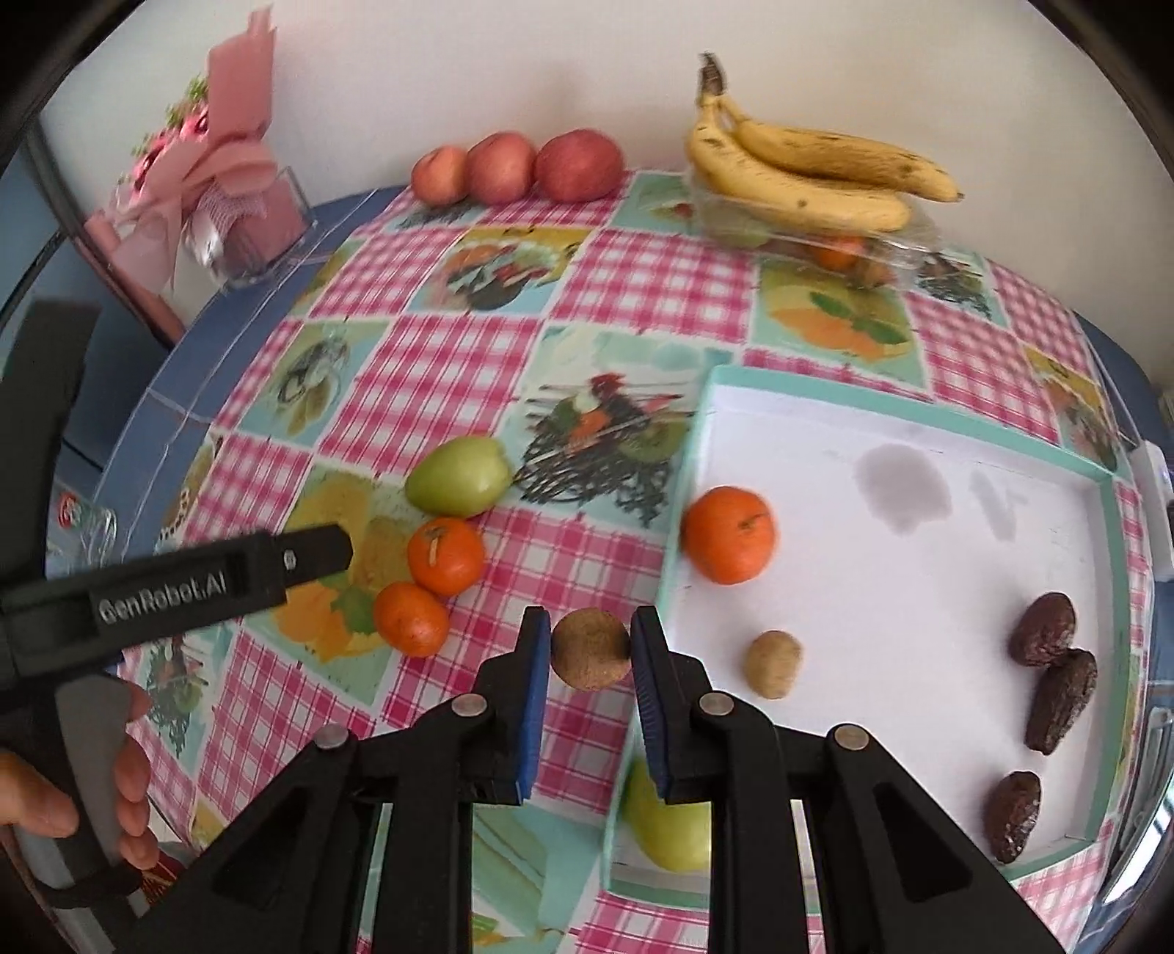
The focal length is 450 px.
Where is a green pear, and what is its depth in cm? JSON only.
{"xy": [467, 475], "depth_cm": 19.5}
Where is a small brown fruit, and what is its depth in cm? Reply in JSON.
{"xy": [588, 641], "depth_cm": 12.0}
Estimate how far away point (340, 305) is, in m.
0.33
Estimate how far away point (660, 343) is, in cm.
24.7
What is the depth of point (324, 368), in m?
0.29
